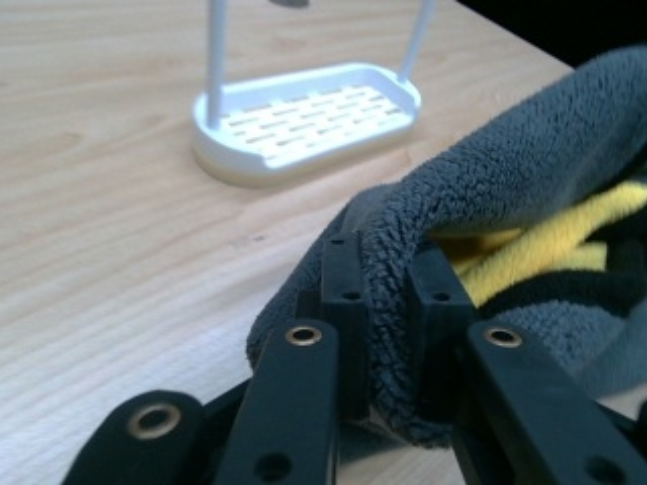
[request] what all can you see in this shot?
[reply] a gray and yellow fuzzy cloth, dark gripper jaws, and a white slotted tray with uprights on a wood-look surface.
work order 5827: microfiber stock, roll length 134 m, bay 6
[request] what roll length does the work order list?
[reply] 134 m
[request] Estimate the real-world distance between the point at (160, 51) and the cloth seen at (530, 172). Roughly is fine.
[reply] 31 cm
[request] Relative to the cloth seen at (530, 172), how far back does the point at (332, 199) sit? Roughly is fine.
[reply] 15 cm
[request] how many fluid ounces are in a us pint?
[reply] 16 fluid ounces
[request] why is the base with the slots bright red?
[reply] it isn't red, the slotted base is white.
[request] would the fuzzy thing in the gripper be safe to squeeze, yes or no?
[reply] yes
